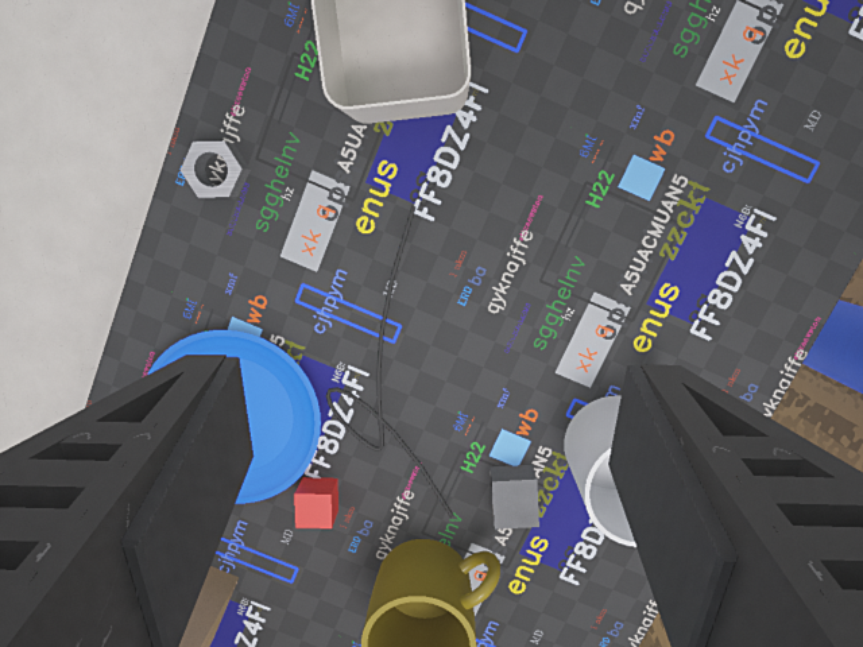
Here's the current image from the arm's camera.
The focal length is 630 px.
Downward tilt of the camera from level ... 78 deg
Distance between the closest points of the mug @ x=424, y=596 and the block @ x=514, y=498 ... 19 millimeters
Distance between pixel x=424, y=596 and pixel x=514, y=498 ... 99 millimeters
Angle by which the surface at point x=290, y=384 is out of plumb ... 68 deg
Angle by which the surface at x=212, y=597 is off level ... 90 deg
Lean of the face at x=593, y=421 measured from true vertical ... 0 deg
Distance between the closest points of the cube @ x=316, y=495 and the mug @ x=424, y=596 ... 54 millimeters
